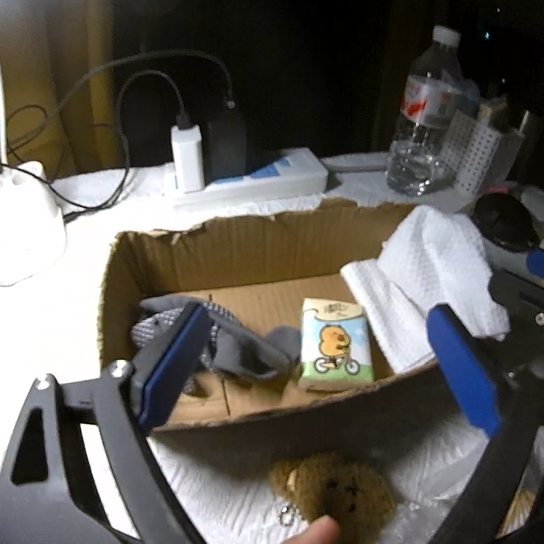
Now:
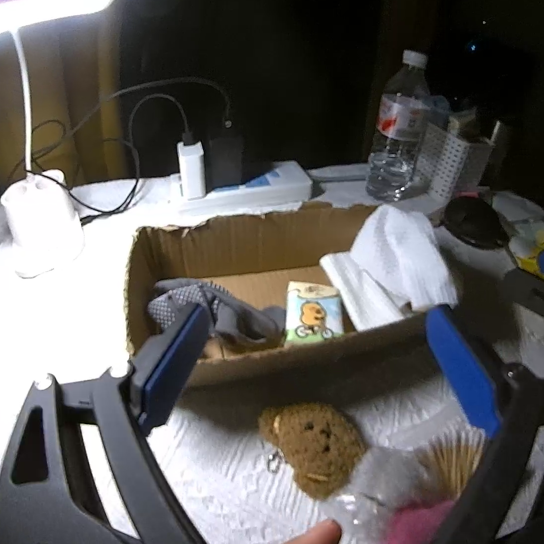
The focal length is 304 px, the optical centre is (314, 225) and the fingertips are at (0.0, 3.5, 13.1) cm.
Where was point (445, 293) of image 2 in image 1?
[496, 319]
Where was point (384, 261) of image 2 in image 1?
[422, 276]
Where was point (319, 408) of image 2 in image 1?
[343, 463]
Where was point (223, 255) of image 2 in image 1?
[223, 264]
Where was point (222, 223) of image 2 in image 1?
[221, 226]
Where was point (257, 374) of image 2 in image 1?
[267, 417]
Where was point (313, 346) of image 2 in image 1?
[336, 383]
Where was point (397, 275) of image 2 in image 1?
[438, 294]
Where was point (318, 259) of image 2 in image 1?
[338, 268]
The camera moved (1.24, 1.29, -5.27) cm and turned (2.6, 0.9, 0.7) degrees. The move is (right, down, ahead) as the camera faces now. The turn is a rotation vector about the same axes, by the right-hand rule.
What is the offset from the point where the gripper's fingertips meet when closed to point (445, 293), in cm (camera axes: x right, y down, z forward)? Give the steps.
Same point in image 1: (496, 319)
Lens distortion: too large to triangulate
Depth by eye ≈ 20.7 cm
Right of the camera ≈ 9.7 cm
Down from the camera ≈ 5.0 cm
From the fingertips = (right, down, depth) - fingertips = (9.7, 5.0, 20.7) - (0.0, 3.5, 13.1) = (9.7, 1.5, 7.6) cm
Is that point where the fingertips would close? no
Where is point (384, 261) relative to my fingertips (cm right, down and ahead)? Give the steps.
Same point in image 1: (422, 276)
Lens distortion: too large to triangulate
Depth by eye ≈ 24.5 cm
Right of the camera = (x - centre x) · depth / focal length = (384 - 314) · 24.5 / 304 = 5.6 cm
Down from the camera = (y - centre y) · depth / focal length = (261 - 225) · 24.5 / 304 = 2.9 cm
From the fingertips = (right, down, depth) - fingertips = (5.6, 2.9, 24.5) - (0.0, 3.5, 13.1) = (5.6, -0.6, 11.4) cm
Is that point where the fingertips would close? no
